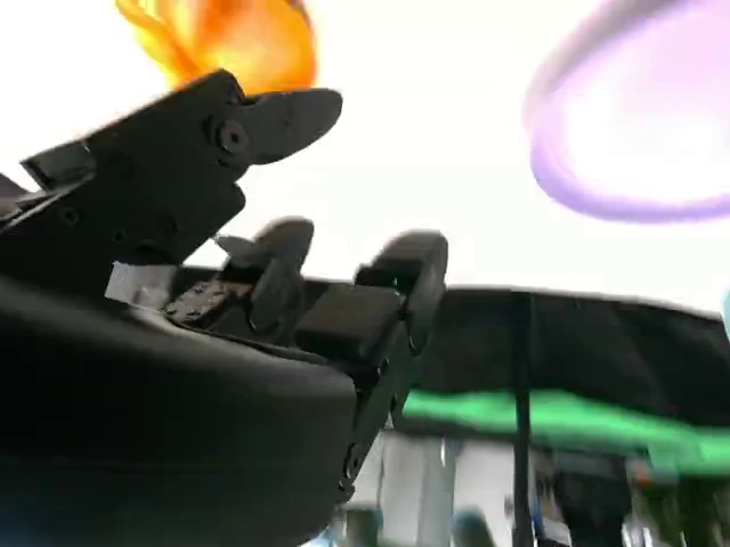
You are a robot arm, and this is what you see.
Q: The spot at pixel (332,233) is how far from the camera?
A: ~481 mm
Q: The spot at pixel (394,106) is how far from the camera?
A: ~293 mm
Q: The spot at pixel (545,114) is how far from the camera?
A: ~251 mm
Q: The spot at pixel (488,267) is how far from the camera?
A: ~509 mm
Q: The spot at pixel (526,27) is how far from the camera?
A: ~229 mm
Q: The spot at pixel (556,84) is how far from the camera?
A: ~260 mm
